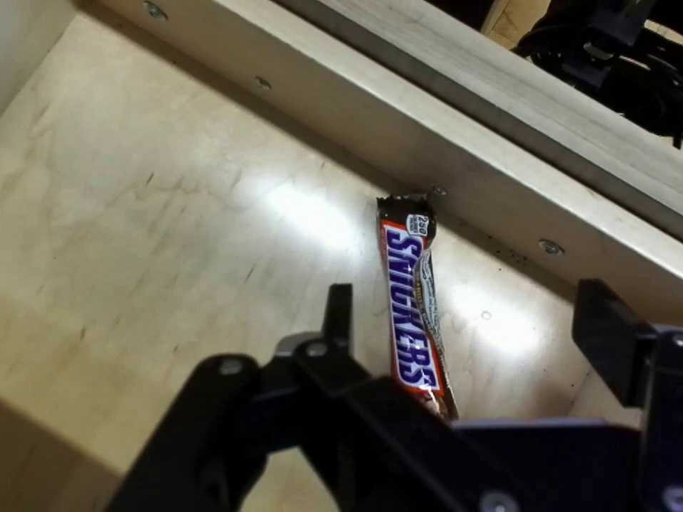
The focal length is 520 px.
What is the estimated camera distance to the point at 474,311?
28.0cm

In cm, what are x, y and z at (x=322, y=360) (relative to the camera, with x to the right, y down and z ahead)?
(-0.4, 2.3, 11.8)

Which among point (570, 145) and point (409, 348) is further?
point (409, 348)

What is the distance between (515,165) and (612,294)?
6.8cm

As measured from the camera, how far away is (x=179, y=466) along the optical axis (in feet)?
0.289

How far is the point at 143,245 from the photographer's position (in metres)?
0.283

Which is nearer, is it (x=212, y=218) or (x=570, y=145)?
(x=570, y=145)

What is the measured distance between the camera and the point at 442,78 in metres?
0.187

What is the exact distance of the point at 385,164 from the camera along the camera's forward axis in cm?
27.0

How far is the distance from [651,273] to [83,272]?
10.60 inches

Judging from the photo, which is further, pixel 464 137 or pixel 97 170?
pixel 97 170

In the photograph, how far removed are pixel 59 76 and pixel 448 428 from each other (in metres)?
0.294

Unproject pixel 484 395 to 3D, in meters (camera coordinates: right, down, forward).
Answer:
(0.077, 0.074, 0.275)

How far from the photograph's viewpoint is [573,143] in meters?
0.180

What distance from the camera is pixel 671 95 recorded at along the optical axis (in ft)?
0.981

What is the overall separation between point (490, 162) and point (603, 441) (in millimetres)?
125

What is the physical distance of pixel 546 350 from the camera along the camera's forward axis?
0.278 meters

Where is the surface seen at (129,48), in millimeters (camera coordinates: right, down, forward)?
(-116, -114, 293)

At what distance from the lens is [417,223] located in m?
0.268

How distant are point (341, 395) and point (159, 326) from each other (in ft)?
0.670

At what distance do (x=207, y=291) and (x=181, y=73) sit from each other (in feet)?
0.398
